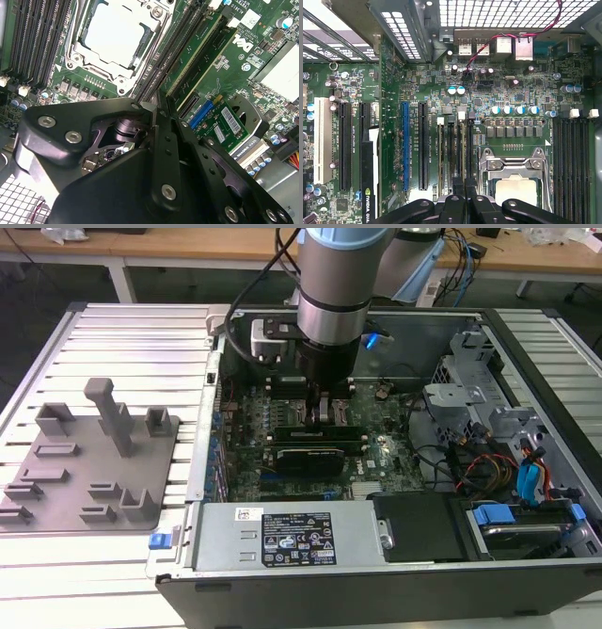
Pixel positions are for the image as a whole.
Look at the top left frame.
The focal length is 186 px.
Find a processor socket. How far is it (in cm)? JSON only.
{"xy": [114, 35], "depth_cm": 15.9}
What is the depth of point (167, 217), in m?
0.061
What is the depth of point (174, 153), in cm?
8.8
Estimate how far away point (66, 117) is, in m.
0.080
